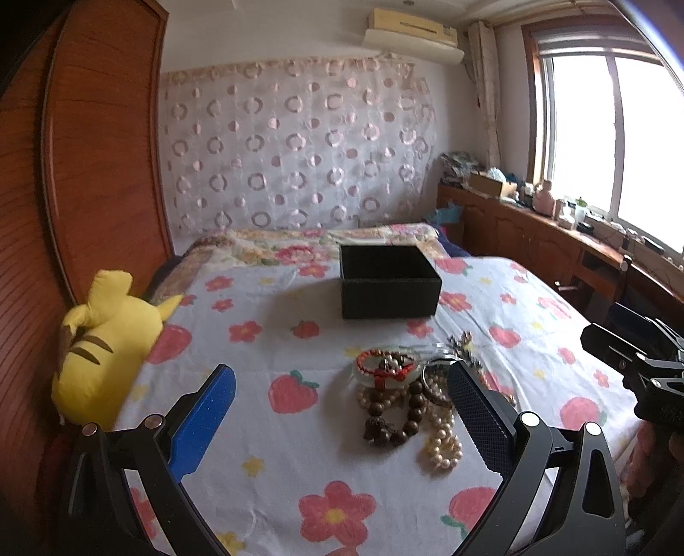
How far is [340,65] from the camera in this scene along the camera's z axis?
1.532 metres

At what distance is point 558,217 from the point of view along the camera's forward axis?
3.619 feet

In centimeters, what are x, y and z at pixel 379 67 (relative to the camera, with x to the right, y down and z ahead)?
(31.2, -184.1, 157.4)

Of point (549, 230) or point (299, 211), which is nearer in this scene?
point (549, 230)

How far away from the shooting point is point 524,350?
27.6 centimetres

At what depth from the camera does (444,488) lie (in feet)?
0.491

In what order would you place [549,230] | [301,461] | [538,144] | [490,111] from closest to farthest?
[301,461]
[549,230]
[538,144]
[490,111]

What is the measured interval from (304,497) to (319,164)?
7.068 ft

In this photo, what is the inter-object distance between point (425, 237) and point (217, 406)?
142.5 cm

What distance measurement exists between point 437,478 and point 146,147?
4.613ft

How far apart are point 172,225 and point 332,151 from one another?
59.49 inches

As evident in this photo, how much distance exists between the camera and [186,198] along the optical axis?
6.019 feet

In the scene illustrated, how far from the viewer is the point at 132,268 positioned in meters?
0.805

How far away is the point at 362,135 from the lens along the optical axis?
1.875m

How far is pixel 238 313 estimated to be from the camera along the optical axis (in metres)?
0.351

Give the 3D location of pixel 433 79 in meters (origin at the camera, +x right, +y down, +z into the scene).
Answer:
(0.813, -1.878, 1.666)
